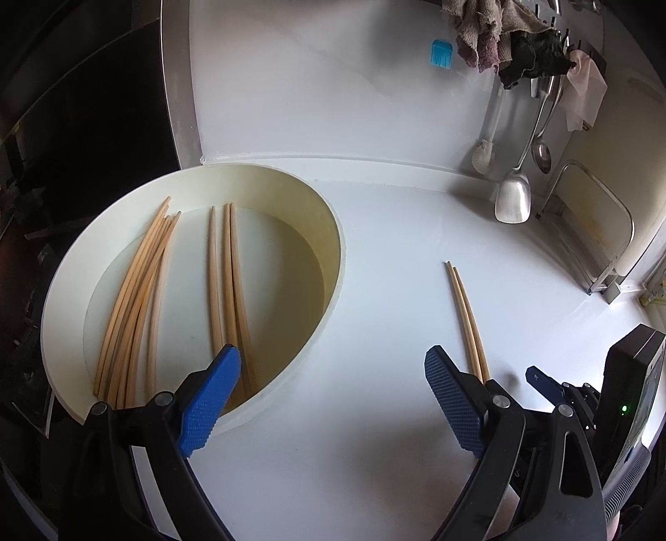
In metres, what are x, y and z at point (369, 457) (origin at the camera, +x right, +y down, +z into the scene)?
(0.027, 0.133, 0.155)

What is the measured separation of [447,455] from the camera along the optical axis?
0.502 feet

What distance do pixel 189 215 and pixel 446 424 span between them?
355mm

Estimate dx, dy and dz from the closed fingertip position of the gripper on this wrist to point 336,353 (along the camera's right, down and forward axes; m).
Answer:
(0.004, 0.029, 0.081)

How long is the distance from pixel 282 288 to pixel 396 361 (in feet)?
0.388

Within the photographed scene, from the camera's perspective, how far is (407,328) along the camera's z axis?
0.762ft

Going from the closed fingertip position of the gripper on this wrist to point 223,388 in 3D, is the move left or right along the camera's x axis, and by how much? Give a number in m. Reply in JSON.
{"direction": "left", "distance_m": 0.044}

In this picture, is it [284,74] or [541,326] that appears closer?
[541,326]

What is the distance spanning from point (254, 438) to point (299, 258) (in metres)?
0.165

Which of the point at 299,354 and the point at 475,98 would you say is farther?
the point at 475,98

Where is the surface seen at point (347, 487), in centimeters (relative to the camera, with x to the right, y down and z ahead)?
(1.0, 15.0, 13.8)

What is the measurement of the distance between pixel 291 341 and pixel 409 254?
0.599ft

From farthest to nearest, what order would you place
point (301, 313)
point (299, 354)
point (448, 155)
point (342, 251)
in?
point (448, 155) > point (301, 313) > point (342, 251) > point (299, 354)

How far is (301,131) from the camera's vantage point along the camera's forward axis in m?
0.348

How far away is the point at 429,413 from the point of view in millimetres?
179

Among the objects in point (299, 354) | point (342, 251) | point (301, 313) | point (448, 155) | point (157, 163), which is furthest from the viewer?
point (448, 155)

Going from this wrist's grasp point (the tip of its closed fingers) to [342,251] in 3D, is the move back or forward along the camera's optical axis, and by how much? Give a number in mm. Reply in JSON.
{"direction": "forward", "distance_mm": 42}

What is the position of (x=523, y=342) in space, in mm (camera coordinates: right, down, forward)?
(216, 74, 225)

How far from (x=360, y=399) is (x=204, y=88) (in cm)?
44.5

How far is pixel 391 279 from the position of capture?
27.1 cm

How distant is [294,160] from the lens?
14.73 inches

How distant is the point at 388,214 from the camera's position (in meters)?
0.349

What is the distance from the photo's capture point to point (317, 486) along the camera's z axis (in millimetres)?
137

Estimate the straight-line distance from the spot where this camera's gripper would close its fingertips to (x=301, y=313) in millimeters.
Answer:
80

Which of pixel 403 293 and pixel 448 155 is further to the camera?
pixel 448 155

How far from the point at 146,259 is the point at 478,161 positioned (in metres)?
0.511

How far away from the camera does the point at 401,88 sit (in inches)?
11.58
